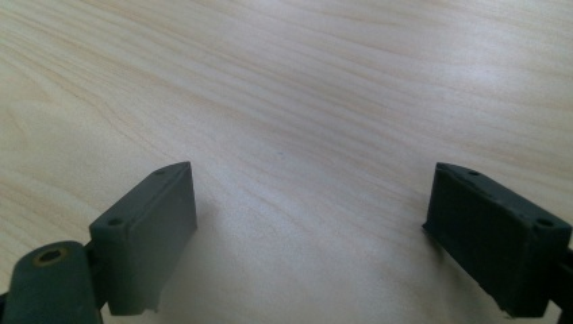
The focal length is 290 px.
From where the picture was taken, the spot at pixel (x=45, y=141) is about 5 in away.
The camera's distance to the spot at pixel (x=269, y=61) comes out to 5 in.
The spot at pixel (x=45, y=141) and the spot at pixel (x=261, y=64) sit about 4 in from each other.
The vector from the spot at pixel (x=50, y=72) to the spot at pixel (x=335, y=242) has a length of 6 in.
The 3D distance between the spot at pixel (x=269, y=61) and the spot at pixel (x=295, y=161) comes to 2 in.
